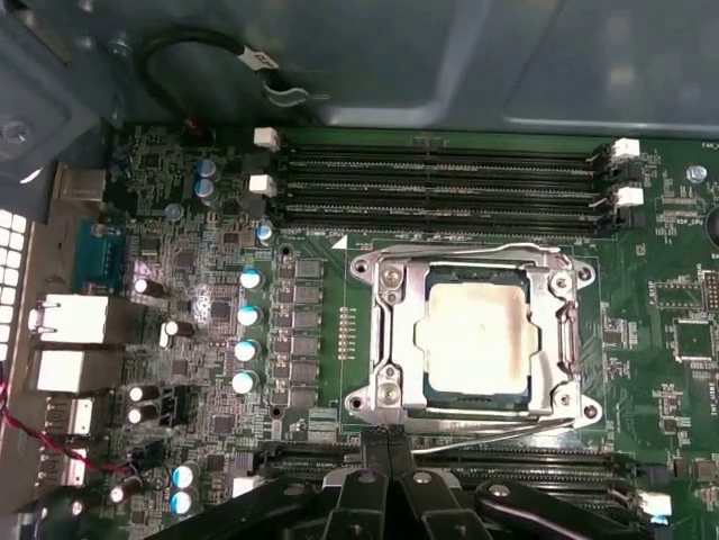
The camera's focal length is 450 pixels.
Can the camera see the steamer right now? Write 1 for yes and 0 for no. 0
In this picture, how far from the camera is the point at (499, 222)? 18.8 cm.
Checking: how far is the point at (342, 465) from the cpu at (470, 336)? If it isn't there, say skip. It comes to 7.0 cm.
